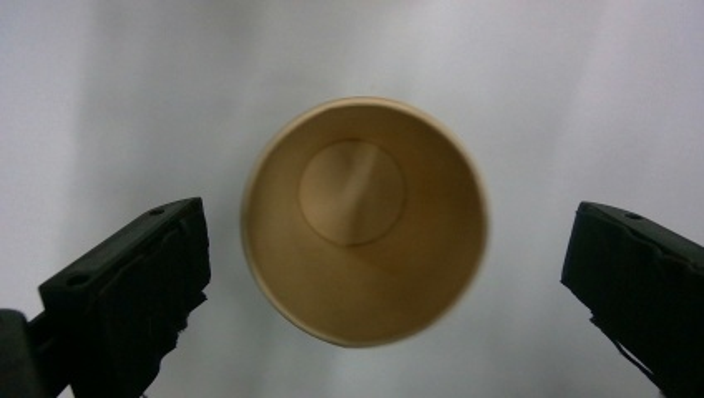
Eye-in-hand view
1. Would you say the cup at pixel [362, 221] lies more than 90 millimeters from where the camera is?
Yes.
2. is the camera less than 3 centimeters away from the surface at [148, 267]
No.
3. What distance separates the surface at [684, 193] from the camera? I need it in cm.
19.1 centimeters.
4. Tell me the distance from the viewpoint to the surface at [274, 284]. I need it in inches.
4.3 inches.
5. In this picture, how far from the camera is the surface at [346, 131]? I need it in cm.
15.8 centimeters.
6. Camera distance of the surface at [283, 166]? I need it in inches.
5.2 inches.
